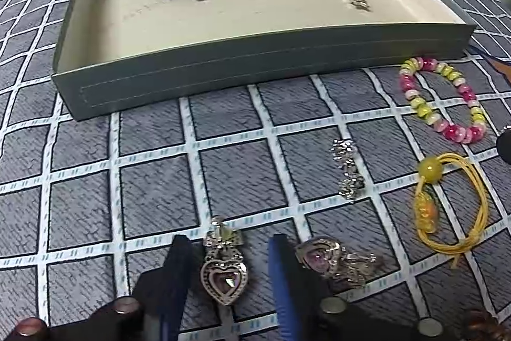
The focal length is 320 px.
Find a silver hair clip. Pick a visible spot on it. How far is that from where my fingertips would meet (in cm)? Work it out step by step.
Where the fingertips would meet: at (229, 245), depth ≈ 13.1 cm
Silver hair clip: at (225, 277), depth ≈ 12.1 cm
Forward = object depth − fingertip depth = 12.1 − 13.1 = -1.0 cm
Right of the fingertips ≈ -0.2 cm
Down from the fingertips ≈ 1.0 cm
Distance = √(forward² + right² + down²) = √((-1.0)² + (-0.2)² + 1.0²) = 1.4 cm
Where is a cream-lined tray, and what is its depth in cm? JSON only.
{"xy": [271, 16], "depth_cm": 22.1}
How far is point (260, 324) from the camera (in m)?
0.112
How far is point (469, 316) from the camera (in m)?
0.105
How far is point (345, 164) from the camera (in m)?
0.150
